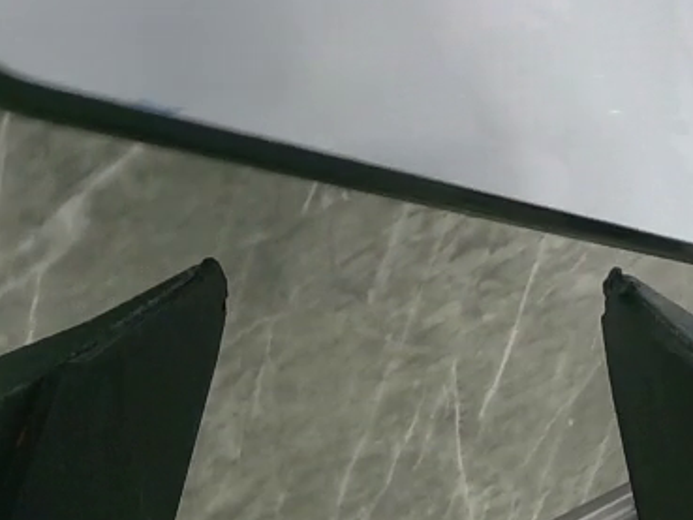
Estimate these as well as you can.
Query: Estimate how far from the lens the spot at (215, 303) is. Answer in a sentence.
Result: The distance from the camera to the spot at (215, 303) is 15.5 cm.
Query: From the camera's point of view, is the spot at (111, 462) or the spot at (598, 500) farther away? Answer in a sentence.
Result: Looking at the spot at (598, 500) and the spot at (111, 462), the one further back is the spot at (598, 500).
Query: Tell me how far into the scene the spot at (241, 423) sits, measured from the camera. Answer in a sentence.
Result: The spot at (241, 423) sits 36.8 cm from the camera.
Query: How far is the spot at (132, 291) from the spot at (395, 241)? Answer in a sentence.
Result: The estimated distance from the spot at (395, 241) to the spot at (132, 291) is 12.9 cm.
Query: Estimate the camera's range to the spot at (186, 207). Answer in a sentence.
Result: The spot at (186, 207) is at a depth of 32.2 cm.
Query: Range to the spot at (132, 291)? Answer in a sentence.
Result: The depth at the spot at (132, 291) is 32.3 cm.
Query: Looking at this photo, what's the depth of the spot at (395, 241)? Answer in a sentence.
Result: The range from the camera to the spot at (395, 241) is 37.8 cm.
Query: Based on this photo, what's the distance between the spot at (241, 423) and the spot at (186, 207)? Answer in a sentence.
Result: The spot at (241, 423) and the spot at (186, 207) are 11.1 cm apart.
